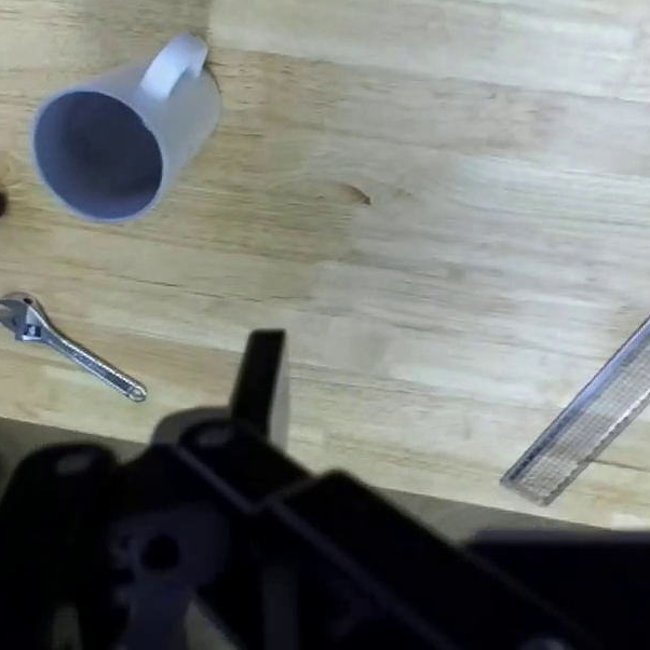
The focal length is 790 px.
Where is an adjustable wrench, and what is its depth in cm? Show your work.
Pixel: (71, 349)
Edges: (0, 298), (116, 391)
Size in the image = √((116 − 0)² + (391 − 298)²) = 149 px
True size ≈ 12.7 cm
Depth = focal length × true size ÷ size in the image = 790 × 12.7 ÷ 149 = 67.3 cm
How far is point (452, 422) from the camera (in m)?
0.664
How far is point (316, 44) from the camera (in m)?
0.537
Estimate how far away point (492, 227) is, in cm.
57.6
